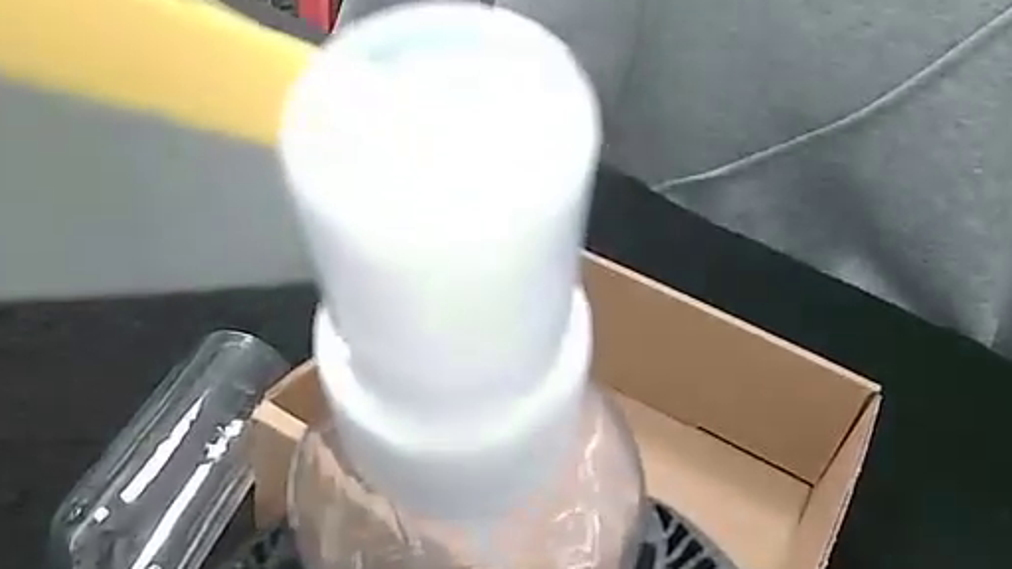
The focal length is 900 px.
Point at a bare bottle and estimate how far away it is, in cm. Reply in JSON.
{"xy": [165, 477], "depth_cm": 25.9}
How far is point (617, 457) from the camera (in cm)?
11.4
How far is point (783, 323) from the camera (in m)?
0.431
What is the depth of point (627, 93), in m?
0.478
